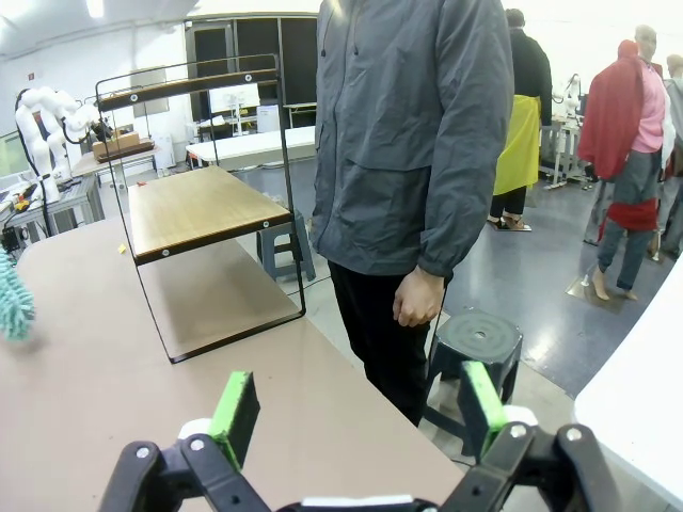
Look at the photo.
### Quick one: depth of point 310,30? No need to be exact.
22 feet.

### Quick one: depth of point 249,91? No need to be exact.
18 feet.

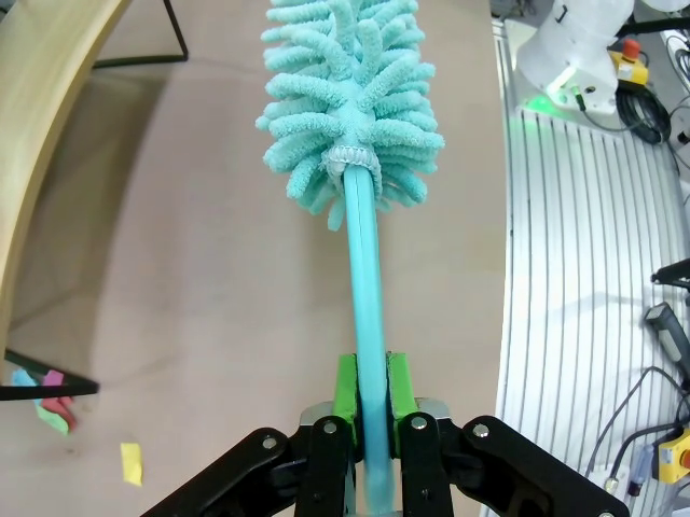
### Quick one: depth of point 634,162? No need to be exact.
2 feet.

### Quick one: depth of point 231,322? No need to be exact.
1 foot.

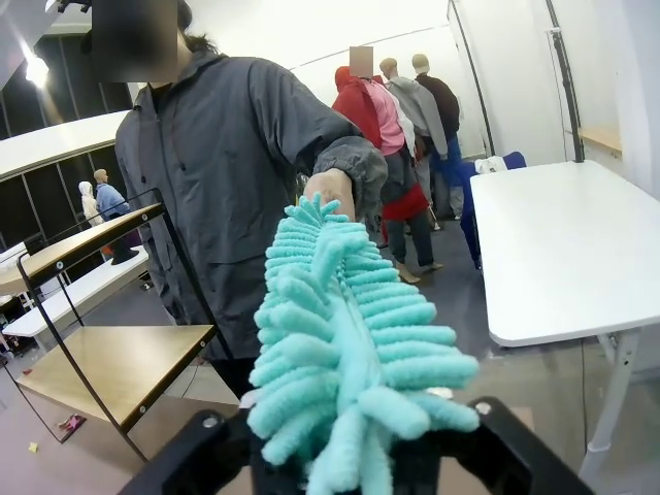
### Quick one: depth of point 426,118? No need to be exact.
10 feet.

### Quick one: depth of point 624,114? No need to be exact.
3 feet.

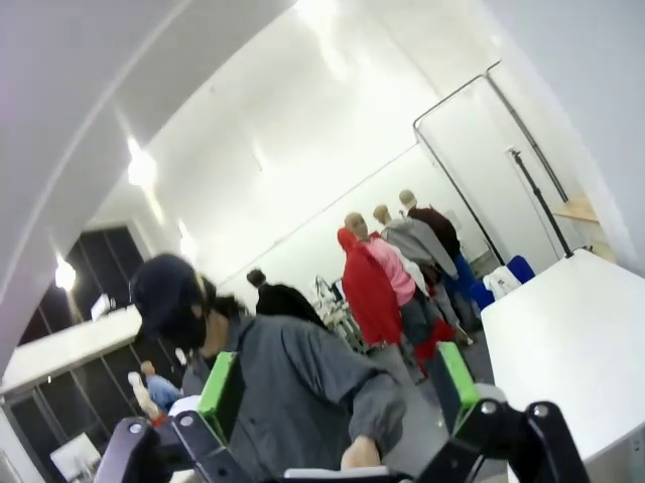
### Quick one: depth of point 257,198? No need to be exact.
22 feet.

### Quick one: depth of point 346,70? No need to be exact.
18 feet.

